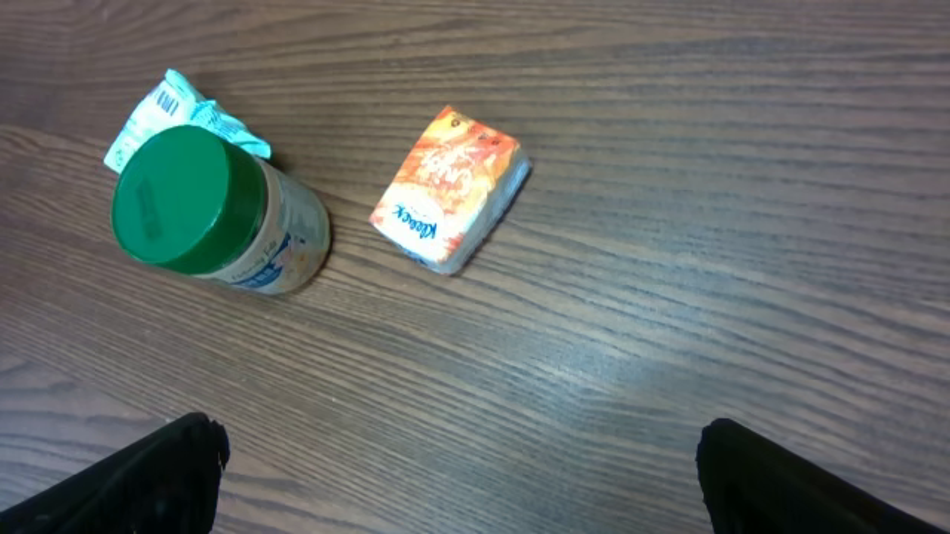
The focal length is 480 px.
What width must the gripper clear to close on the jar? Use mm. Approx. 61 millimeters.
